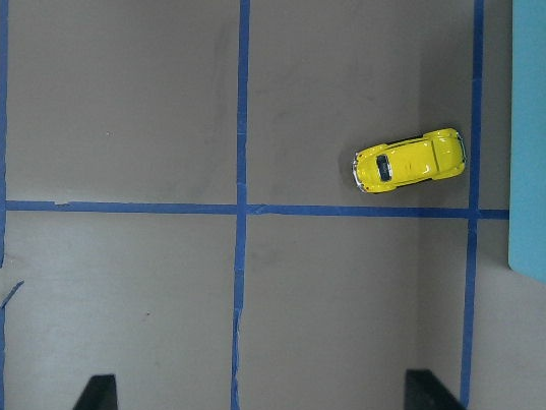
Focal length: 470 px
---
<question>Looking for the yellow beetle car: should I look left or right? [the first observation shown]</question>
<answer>Right.</answer>
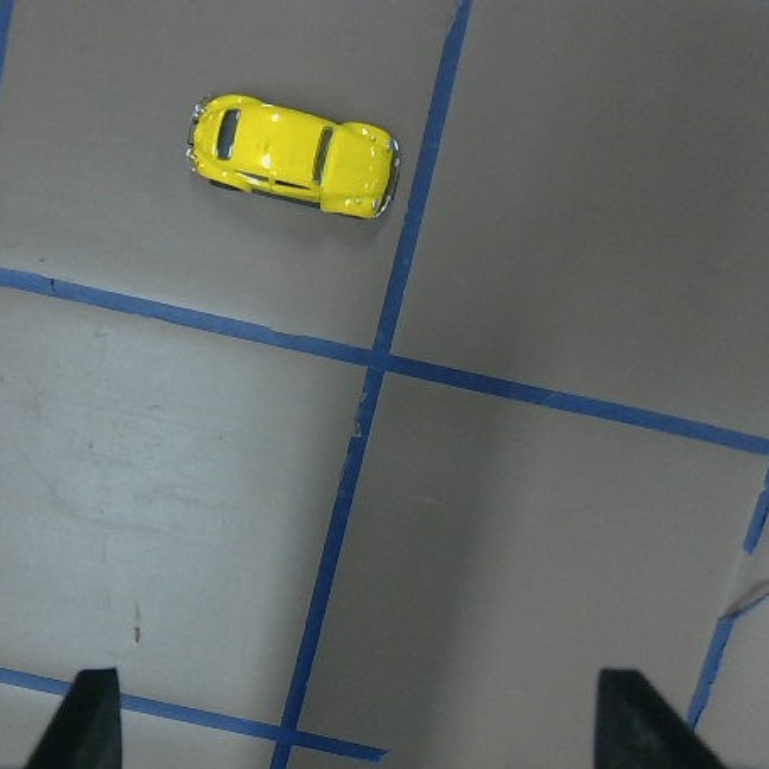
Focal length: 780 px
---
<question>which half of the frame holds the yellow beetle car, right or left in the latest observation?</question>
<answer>Left.</answer>
